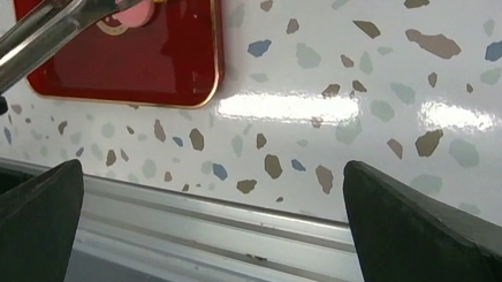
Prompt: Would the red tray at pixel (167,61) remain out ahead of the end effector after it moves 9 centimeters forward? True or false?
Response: True

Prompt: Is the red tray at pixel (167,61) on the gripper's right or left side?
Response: Left

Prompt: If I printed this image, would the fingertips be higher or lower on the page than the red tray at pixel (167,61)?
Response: Lower

